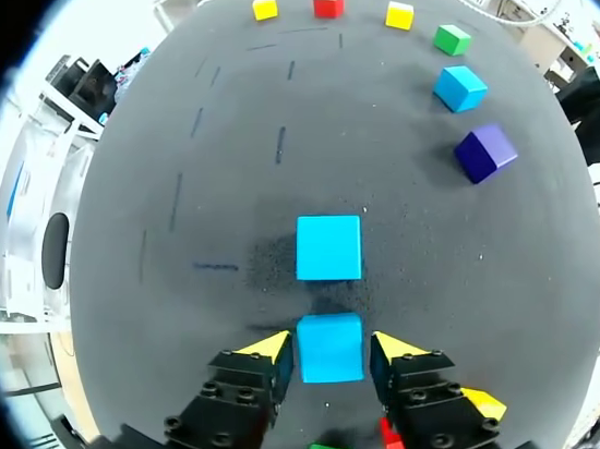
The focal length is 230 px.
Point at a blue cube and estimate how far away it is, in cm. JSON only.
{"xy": [328, 240], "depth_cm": 10.6}
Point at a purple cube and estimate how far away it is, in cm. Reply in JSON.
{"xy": [487, 149], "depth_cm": 11.1}
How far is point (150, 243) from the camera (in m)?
0.141
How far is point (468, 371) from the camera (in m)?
0.120
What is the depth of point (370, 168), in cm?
14.3
